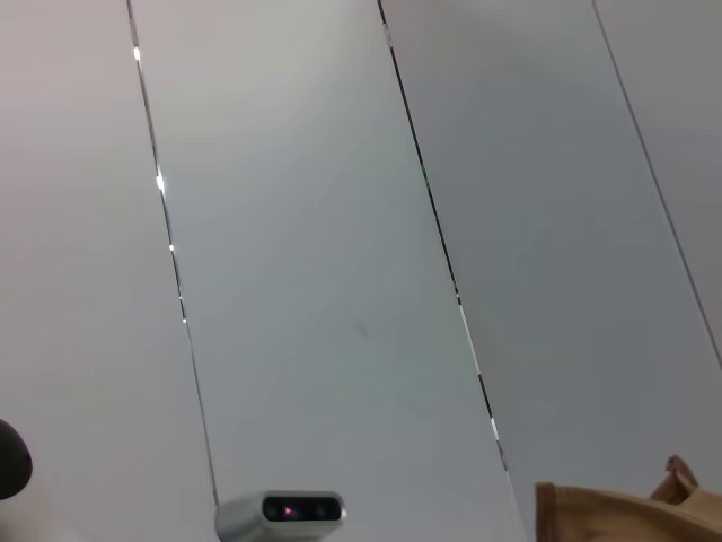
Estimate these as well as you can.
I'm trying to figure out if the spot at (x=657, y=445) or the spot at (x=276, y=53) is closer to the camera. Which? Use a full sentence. Of the spot at (x=657, y=445) and the spot at (x=276, y=53), the one in front from the camera's view is the spot at (x=657, y=445).
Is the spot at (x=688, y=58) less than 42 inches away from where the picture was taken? yes
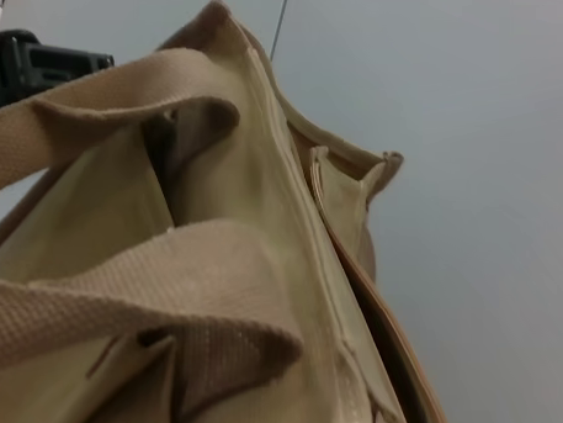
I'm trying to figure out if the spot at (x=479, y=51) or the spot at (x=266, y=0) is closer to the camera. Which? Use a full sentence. Of the spot at (x=479, y=51) and the spot at (x=266, y=0), the one in front from the camera's view is the spot at (x=479, y=51).
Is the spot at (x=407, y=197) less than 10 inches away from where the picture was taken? no
